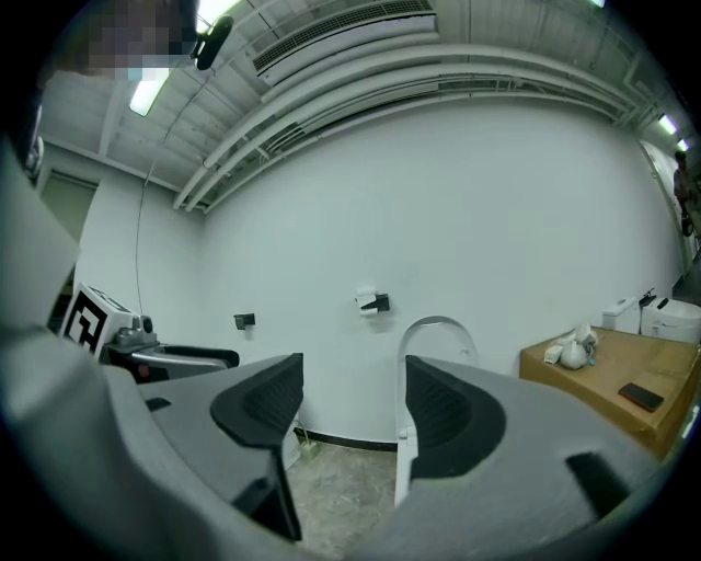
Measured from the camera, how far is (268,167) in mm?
1475

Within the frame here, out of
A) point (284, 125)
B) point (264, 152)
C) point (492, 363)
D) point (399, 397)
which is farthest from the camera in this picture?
point (264, 152)

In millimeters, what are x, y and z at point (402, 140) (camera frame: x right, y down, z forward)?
(370, -993, 1009)

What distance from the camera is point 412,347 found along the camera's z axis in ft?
2.213

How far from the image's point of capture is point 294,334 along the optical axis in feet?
3.682

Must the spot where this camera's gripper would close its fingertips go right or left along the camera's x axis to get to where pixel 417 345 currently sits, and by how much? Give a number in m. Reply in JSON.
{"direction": "right", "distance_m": 0.294}

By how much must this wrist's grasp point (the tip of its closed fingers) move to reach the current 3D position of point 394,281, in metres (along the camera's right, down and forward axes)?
(0.249, -0.013, 0.826)

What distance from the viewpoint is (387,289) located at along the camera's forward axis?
3.089 ft

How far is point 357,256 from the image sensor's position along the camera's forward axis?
102.5 centimetres

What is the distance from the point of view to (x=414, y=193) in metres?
0.945

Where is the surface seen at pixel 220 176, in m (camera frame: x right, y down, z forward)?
(-1.419, -1.045, 1.344)

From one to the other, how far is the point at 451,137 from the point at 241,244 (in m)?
2.029

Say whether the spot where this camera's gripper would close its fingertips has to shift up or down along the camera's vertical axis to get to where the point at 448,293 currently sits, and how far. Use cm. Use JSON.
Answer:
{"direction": "down", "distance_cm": 5.0}

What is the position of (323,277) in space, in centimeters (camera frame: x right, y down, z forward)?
(-19.4, 2.4, 108.8)

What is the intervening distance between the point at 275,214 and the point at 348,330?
1.138 m

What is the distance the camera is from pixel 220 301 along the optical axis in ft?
4.905

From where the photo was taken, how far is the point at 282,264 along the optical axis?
122.7cm

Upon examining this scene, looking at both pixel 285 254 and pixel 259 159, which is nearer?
pixel 285 254

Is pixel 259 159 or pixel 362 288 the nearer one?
pixel 362 288

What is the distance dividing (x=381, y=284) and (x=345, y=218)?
1.652 ft

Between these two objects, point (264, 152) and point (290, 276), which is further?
point (264, 152)

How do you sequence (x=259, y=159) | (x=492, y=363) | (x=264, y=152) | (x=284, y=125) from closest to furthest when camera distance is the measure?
(x=492, y=363) → (x=284, y=125) → (x=264, y=152) → (x=259, y=159)

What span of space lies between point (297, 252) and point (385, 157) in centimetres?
95.2

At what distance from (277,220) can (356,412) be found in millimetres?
1573

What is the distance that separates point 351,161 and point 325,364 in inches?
58.30

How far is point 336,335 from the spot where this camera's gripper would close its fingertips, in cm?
97.2

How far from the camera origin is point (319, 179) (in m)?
1.210
